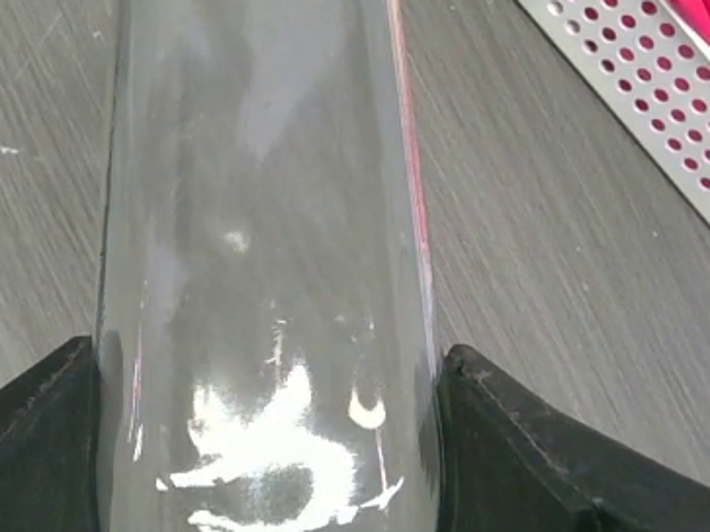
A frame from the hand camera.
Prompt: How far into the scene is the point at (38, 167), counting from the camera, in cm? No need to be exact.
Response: Approximately 37cm.

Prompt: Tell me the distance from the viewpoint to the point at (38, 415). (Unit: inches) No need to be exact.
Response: About 4in.

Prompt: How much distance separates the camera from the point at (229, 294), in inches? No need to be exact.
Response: Close to 5in.

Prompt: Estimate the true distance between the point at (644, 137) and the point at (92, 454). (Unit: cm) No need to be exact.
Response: Estimated: 45cm.

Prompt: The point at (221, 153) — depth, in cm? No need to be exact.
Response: The point at (221, 153) sits about 14cm away.

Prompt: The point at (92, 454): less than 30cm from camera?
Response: yep

